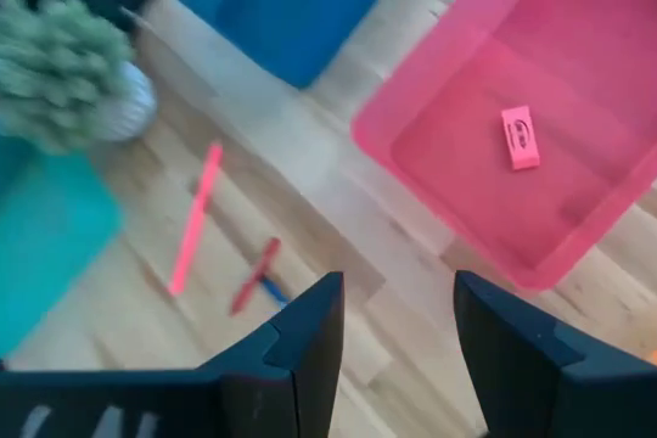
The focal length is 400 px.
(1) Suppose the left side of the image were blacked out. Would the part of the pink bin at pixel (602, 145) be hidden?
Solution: no
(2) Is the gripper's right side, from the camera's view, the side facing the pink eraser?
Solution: yes
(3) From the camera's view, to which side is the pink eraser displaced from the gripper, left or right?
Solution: right
